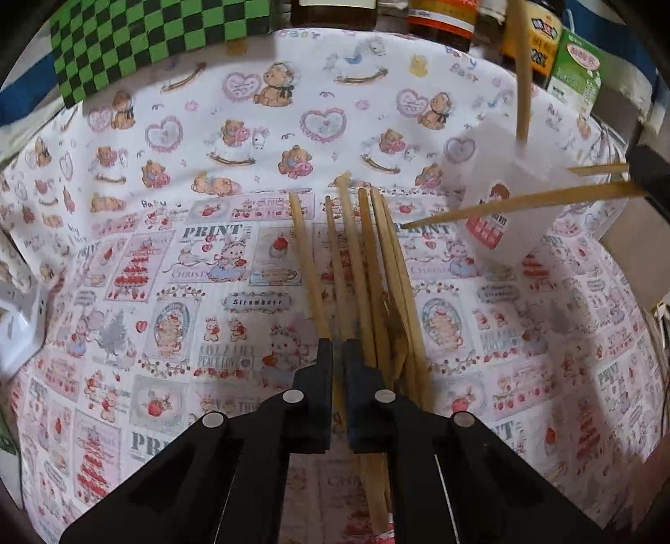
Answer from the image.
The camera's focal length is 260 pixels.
Depth check: is the spot at (127, 225) in front of the spot at (507, 423) from the camera's point of view?
Nope
At what distance from the camera does the spot at (352, 248) appear?
The distance from the camera to the spot at (352, 248) comes out to 18.3 cm.
Find the real distance, not the image one, between the spot at (367, 239) and the spot at (186, 238).
A string stretched from the spot at (367, 239) to the spot at (186, 238) would measure 14.7 cm.
Between the spot at (319, 245) and the spot at (352, 248), what's the distance?
The estimated distance from the spot at (352, 248) to the spot at (319, 245) is 2.4 cm.
the depth at the spot at (319, 245)?
From the lens, the spot at (319, 245) is about 18.6 cm away.
Looking at this photo, what's the depth of the spot at (186, 238)?
From where the picture was taken, the spot at (186, 238) is about 18.6 cm away.
Please report the distance between the lens and the spot at (397, 277).
The range from the camera to the spot at (397, 277) is 16.7 cm.
